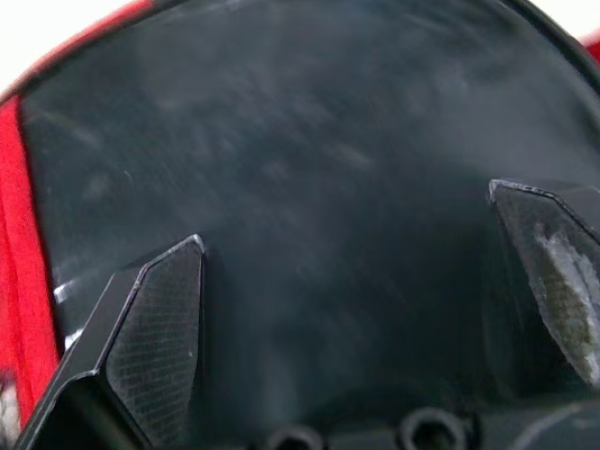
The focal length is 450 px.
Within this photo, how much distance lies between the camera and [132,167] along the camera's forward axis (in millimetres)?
111

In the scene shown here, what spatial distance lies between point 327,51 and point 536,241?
0.236 ft

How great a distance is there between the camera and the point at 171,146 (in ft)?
0.369

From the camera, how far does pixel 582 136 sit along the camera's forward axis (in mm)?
106

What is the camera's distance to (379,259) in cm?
9.8

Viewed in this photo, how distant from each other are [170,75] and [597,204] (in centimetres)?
10.4

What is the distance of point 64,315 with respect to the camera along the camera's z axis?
93 millimetres

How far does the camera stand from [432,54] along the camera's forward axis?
4.56 inches

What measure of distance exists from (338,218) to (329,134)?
23mm

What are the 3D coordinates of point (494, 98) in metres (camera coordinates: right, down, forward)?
(0.049, -0.032, 0.111)

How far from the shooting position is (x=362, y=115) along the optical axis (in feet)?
0.366

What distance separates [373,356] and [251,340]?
1.01 inches

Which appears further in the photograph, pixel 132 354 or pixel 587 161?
pixel 587 161

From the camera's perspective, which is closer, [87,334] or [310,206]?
[87,334]

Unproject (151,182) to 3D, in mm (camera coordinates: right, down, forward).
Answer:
(-37, -11, 109)

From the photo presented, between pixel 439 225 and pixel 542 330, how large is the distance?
0.094ft

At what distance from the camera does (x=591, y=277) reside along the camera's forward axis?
0.066m

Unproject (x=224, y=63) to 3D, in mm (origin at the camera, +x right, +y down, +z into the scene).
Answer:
(-21, -44, 120)

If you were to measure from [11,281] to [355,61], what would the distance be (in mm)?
99

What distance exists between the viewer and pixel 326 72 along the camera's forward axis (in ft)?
0.383
